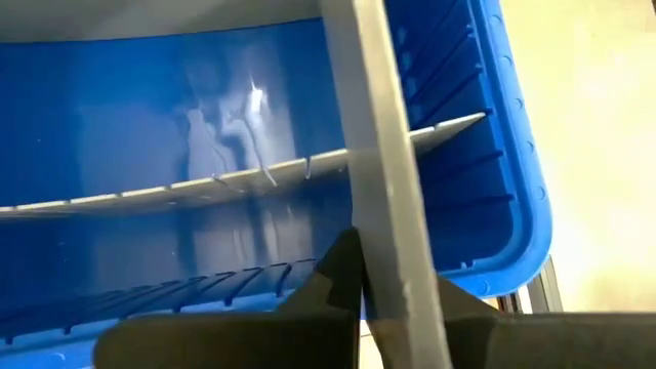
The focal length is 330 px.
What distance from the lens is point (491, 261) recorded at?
21.0 centimetres

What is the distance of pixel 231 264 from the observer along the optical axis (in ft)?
1.17

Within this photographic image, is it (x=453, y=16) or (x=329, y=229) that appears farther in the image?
(x=329, y=229)

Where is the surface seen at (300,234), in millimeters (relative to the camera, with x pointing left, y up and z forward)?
(36, -56, 364)

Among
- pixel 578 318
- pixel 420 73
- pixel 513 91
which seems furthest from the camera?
pixel 420 73

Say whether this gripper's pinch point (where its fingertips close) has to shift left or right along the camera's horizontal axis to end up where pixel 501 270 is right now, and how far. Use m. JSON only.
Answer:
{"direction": "right", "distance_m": 0.094}

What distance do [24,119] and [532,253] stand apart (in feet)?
1.68

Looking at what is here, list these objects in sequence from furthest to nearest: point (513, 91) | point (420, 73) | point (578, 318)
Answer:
point (420, 73) → point (513, 91) → point (578, 318)

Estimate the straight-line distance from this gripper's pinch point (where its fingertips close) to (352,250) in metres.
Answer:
0.02

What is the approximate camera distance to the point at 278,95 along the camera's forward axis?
1.282 feet

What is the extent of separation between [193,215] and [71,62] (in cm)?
23.5

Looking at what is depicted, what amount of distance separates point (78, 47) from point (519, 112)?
0.47 meters

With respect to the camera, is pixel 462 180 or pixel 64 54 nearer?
pixel 462 180

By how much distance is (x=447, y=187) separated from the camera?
0.953 ft

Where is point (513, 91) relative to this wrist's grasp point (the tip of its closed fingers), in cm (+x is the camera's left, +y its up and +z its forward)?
(-11.2, 8.1, 11.5)

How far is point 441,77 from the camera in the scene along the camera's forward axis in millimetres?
291

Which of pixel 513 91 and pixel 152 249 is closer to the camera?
pixel 513 91

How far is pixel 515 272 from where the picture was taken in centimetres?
20.3

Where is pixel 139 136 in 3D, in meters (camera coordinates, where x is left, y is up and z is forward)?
(0.221, 0.054, 0.374)

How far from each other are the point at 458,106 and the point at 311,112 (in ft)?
0.59

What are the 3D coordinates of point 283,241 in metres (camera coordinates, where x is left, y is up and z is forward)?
(0.055, -0.063, 0.362)

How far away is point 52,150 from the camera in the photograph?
0.36 metres

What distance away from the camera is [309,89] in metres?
0.39

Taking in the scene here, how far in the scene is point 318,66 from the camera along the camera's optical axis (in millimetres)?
398

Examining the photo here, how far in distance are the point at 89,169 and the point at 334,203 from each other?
276mm

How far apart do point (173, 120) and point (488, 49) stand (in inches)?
12.98

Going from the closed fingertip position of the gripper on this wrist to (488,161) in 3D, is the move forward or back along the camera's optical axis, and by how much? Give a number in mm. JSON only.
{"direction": "forward", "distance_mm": 125}
